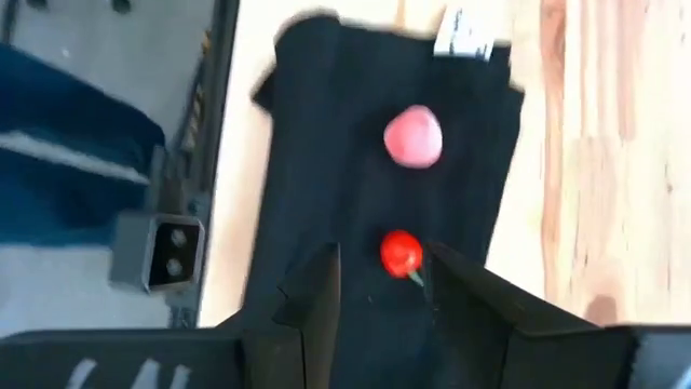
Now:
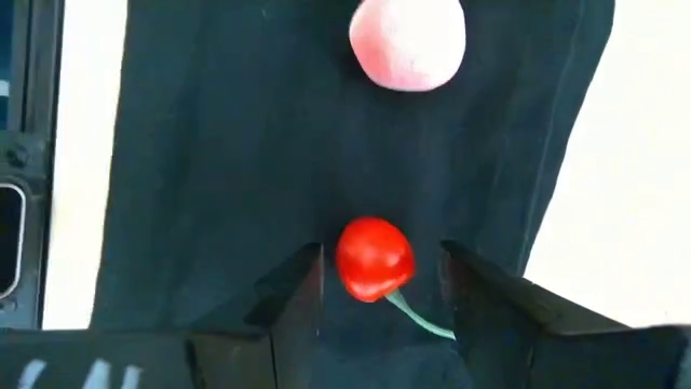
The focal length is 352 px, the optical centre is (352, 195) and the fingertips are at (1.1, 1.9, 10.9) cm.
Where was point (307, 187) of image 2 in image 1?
[363, 216]
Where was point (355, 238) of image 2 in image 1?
[391, 241]
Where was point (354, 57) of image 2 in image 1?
[387, 151]
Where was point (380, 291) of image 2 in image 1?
[406, 271]
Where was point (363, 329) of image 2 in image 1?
[397, 295]
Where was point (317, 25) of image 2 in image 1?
[367, 135]
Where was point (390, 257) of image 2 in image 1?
[410, 252]
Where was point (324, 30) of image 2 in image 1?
[370, 139]
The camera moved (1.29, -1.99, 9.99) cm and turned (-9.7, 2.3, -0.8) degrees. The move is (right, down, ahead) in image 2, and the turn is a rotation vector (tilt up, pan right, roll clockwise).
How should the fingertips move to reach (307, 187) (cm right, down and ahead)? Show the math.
In image 1: (363, 216)
Lens distortion: small
With the camera's turn undone = (363, 216) rotated by (9.7, -2.3, 0.8) degrees = (349, 156)
Disparity in x = 349 - 307 = 42 px
Pixels from centre = 349 - 352 = -3 px
Depth = (focal length * move right - pixels from centre * move ahead) / disparity = (352 * 1.29 - (-3) * 9.99) / 42 = (454.08 - (-29.97)) / 42 = 484.05 / 42 = 11.5 cm
Right of the camera = (x - centre x) * depth / focal length = (307 - 352) * 11.5 / 352 = -1.5 cm
Down from the camera = (y - centre y) * depth / focal length = (187 - 195) * 11.5 / 352 = -0.3 cm
Offset = (right, down, depth) - fingertips = (-1.5, -0.3, 11.5) - (1.1, 1.9, 10.9) = (-2.6, -2.2, 0.6) cm
Between the fingers? maybe
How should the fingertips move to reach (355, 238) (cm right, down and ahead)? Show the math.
In image 1: (391, 241)
Lens distortion: small
With the camera's turn undone = (391, 241) rotated by (9.7, -2.3, 0.8) degrees = (376, 182)
Disparity in y = 182 - 238 = -56 px
Pixels from centre = 182 - 195 = -13 px
Depth = (focal length * move down - pixels from centre * move ahead) / disparity = (352 * (-1.99) - (-13) * 9.99) / (-56) = (-700.48 - (-129.87)) / (-56) = -570.61 / (-56) = 10.2 cm
Right of the camera = (x - centre x) * depth / focal length = (355 - 352) * 10.2 / 352 = 0.1 cm
Down from the camera = (y - centre y) * depth / focal length = (238 - 195) * 10.2 / 352 = 1.2 cm
Offset = (right, down, depth) - fingertips = (0.1, 1.2, 10.2) - (1.1, 1.9, 10.9) = (-1.0, -0.7, -0.7) cm
Between the fingers? yes
